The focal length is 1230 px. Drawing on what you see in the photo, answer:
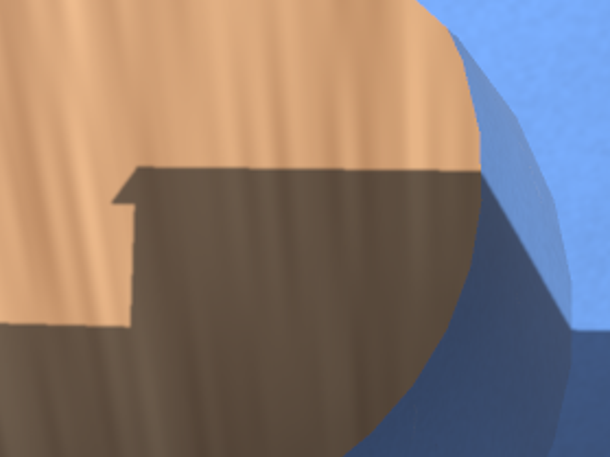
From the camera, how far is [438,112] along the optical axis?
106 mm

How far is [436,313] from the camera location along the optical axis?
4.54 inches

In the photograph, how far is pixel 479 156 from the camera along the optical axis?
10.8 cm

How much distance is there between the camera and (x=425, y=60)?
10.3cm

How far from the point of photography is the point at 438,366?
115 millimetres
